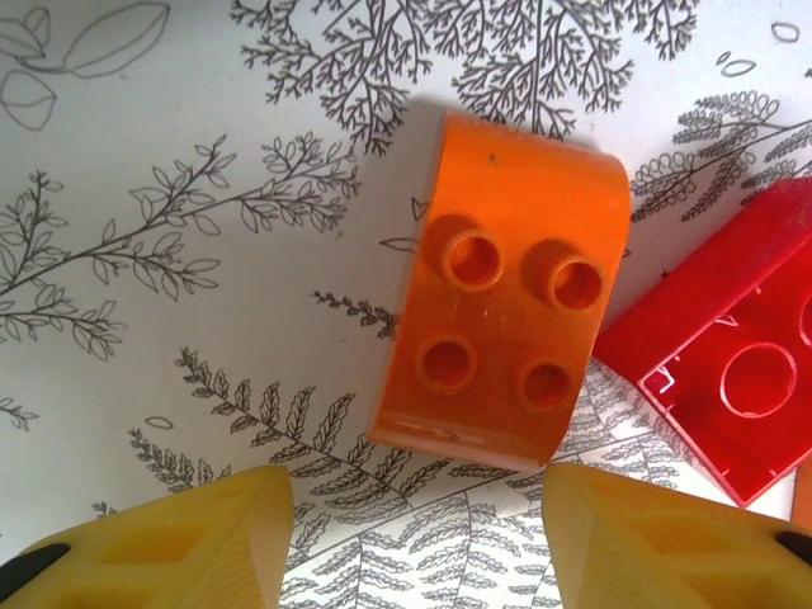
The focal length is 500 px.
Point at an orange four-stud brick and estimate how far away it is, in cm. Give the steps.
Pixel: (500, 344)
Edges: (469, 461), (545, 140)
Size in the image = sqrt((545 - 469)**2 + (461 - 140)**2) = 330 px
True size ~ 5.7 cm
Distance from the camera = focal length * true size / size in the image = 500 * 5.7 / 330 = 8.6 cm
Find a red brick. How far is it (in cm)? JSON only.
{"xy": [737, 368], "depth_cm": 8.0}
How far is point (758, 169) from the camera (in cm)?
9.5
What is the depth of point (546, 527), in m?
0.094
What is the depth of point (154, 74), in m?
0.086
